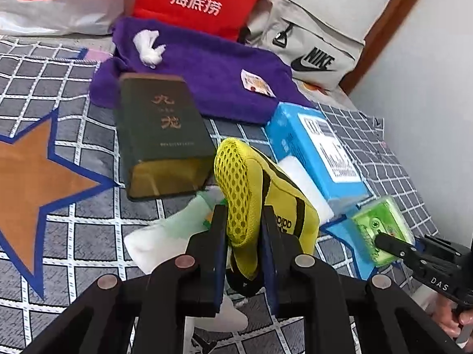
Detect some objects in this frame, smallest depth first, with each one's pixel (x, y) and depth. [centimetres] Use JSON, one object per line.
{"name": "dark green box", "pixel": [166, 147], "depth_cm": 20.0}
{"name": "blue tissue pack", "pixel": [305, 134], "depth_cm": 32.3}
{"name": "crumpled white tissue", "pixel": [144, 41], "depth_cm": 35.9}
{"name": "purple cloth", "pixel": [211, 66], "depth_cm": 44.6}
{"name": "small white packet", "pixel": [251, 82], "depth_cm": 46.1}

